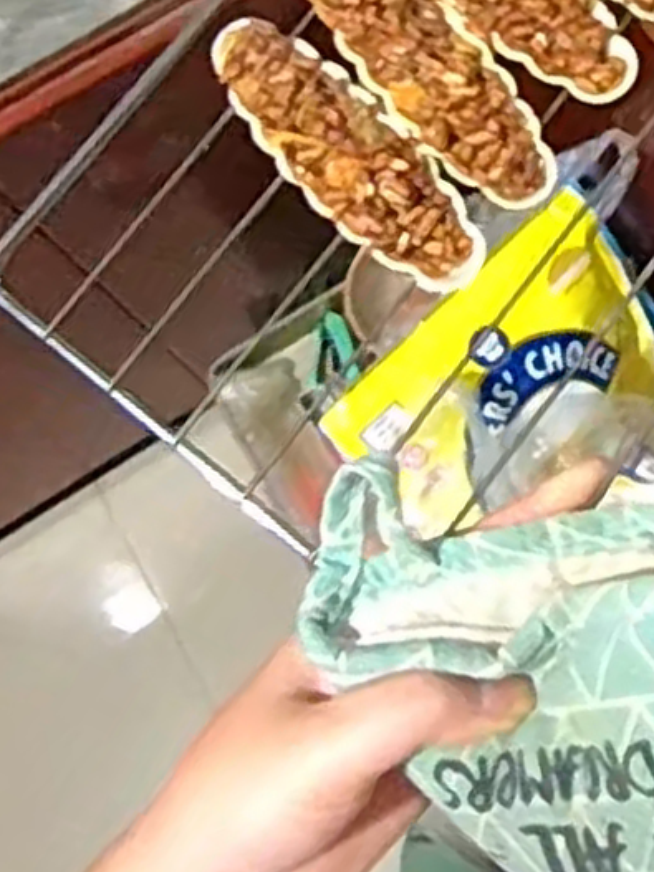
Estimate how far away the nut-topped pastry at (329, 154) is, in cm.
32.5
